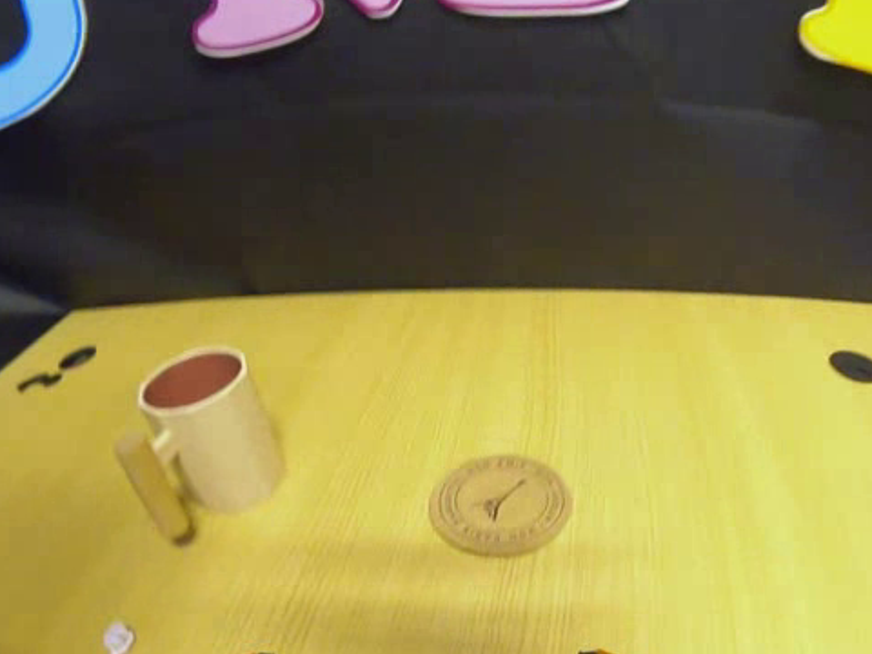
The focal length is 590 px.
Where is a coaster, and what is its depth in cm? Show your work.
Location: (502, 502)
Opposite edges: (429, 505), (569, 505)
Apparent span = 569 - 429 = 140 px
True span ~ 9.1 cm
Depth = focal length * true span / apparent span = 590 * 9.1 / 140 = 38.4 cm
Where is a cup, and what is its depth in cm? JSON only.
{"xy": [209, 433], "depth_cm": 35.1}
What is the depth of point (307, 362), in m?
0.556
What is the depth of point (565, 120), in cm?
43.8
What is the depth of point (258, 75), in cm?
42.6
